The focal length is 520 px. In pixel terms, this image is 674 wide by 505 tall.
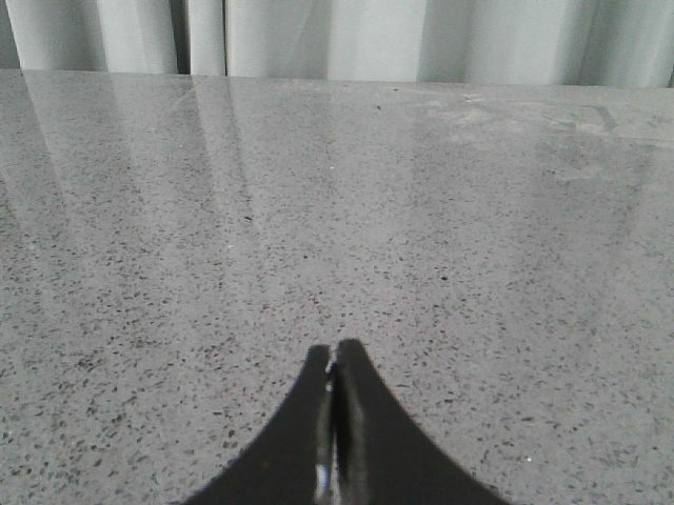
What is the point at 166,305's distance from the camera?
24.4cm

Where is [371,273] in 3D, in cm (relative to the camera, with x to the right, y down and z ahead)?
(2.0, 1.7, 27.0)

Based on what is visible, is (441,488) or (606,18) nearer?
(441,488)

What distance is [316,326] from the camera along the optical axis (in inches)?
9.17

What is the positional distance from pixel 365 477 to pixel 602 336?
0.202 meters

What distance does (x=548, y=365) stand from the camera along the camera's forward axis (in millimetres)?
214

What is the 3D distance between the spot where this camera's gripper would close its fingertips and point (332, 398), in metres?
0.029

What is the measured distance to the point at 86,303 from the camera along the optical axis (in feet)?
0.801

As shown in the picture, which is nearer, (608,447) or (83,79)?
(608,447)

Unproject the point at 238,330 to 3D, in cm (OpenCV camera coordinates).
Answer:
(-4.2, 4.0, 22.9)

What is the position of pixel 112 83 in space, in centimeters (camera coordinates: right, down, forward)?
(-24.9, -17.7, 58.9)

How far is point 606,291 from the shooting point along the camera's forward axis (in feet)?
0.851

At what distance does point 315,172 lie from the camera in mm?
385

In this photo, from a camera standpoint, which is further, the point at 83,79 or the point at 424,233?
the point at 83,79

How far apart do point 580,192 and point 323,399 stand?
1.079 ft

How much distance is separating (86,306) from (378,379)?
0.194 meters

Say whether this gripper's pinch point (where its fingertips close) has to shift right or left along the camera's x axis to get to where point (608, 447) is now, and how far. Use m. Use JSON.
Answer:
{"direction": "right", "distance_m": 0.092}

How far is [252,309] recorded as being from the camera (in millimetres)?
242

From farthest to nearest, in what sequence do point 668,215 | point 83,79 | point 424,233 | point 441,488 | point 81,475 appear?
point 83,79 → point 668,215 → point 424,233 → point 81,475 → point 441,488

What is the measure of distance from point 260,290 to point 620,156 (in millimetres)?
328

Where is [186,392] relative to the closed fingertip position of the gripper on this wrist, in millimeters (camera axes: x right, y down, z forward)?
(-59, 26, 82)

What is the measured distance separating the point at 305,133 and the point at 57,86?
307mm

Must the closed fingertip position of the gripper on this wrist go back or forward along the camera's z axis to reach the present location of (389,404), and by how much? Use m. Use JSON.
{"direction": "back", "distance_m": 0.033}

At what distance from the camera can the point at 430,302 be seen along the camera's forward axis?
0.819 feet

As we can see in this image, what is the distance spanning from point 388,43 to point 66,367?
51.5 centimetres

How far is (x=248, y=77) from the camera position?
62.8cm

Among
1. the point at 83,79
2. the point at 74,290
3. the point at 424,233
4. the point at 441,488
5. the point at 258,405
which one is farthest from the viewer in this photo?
the point at 83,79
